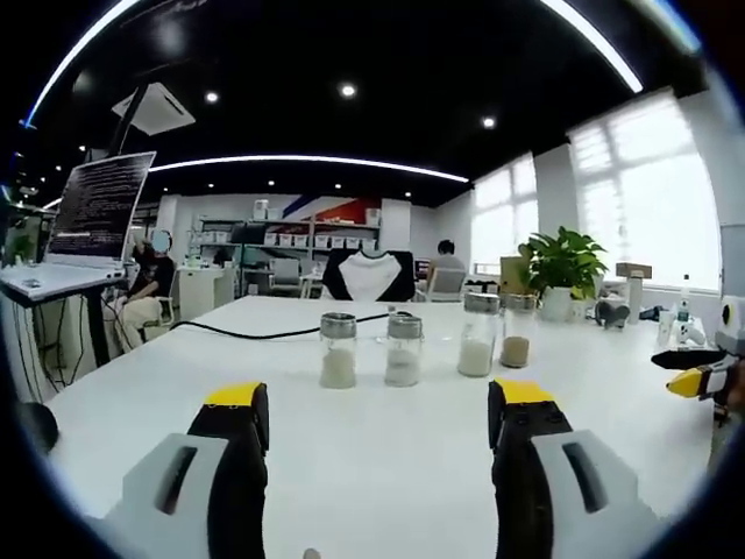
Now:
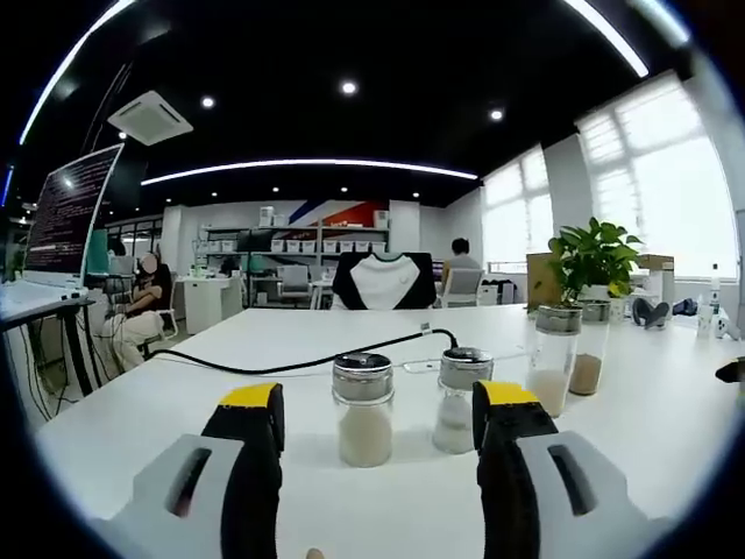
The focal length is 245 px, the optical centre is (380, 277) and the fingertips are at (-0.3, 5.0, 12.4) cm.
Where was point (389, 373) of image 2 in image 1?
[356, 335]
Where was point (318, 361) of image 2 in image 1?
[310, 330]
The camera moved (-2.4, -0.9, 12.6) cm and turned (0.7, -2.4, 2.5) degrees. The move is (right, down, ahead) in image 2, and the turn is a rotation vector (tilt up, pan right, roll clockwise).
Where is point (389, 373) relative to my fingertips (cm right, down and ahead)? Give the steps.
Same point in image 1: (356, 335)
Lens distortion: too large to triangulate
Depth ≈ 16.1 cm
Right of the camera ≈ 0.6 cm
Down from the camera ≈ 6.7 cm
From the fingertips = (right, down, depth) - fingertips = (0.6, 6.7, 16.1) - (-0.3, 5.0, 12.4) = (0.9, 1.7, 3.7) cm
Would the fingertips close on that exact spot? no
